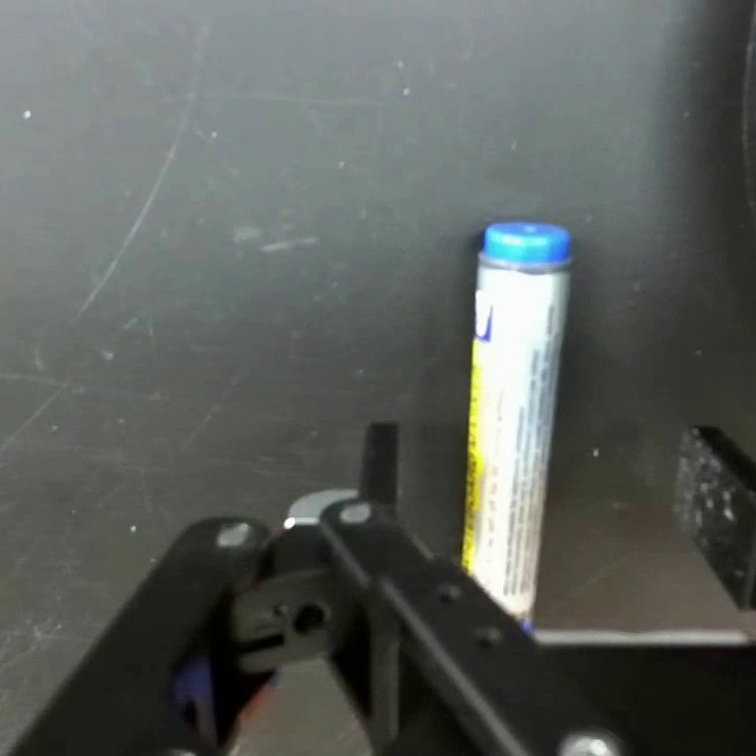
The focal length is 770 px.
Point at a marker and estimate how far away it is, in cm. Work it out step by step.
Location: (518, 399)
Opposite edges: (470, 418), (552, 425)
Apparent size = √((552 - 470)² + (425 - 418)²) = 82 px
True size ≈ 1.9 cm
Depth = focal length × true size / apparent size = 770 × 1.9 / 82 = 17.8 cm
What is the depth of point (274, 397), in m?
0.17
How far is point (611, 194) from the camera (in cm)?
16.4
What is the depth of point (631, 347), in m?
0.18
